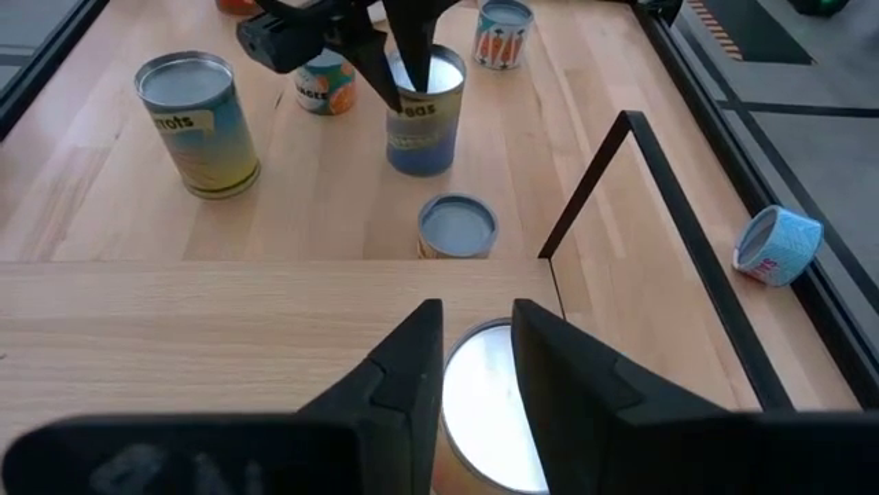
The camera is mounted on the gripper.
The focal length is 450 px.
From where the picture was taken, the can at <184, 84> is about 32.8 cm away.
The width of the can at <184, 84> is 6.1 cm.
